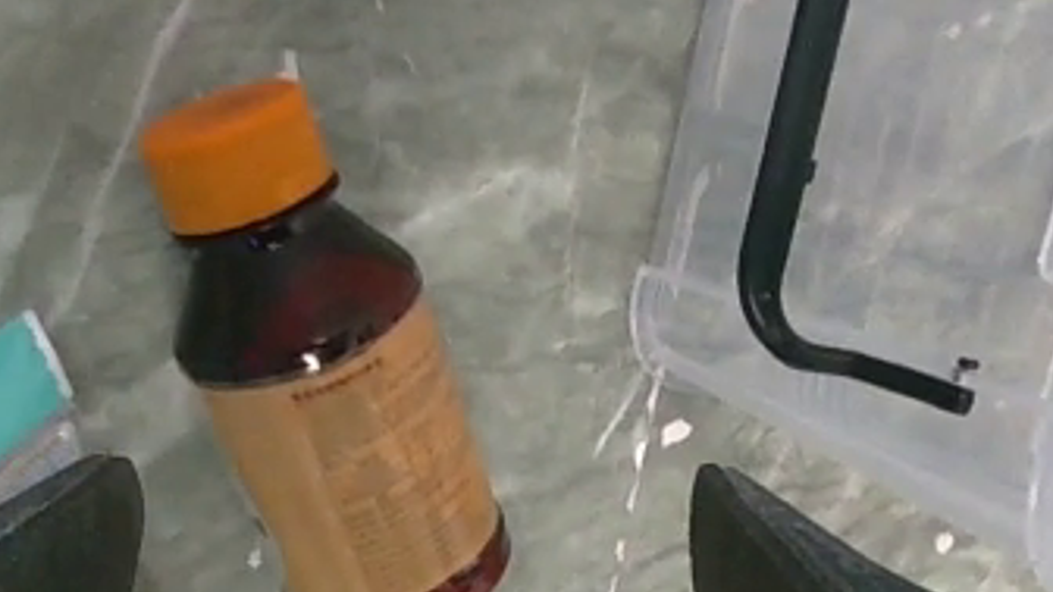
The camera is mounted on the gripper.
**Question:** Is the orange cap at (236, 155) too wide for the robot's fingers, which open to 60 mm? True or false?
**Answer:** False

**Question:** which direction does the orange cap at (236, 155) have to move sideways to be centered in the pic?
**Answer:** right

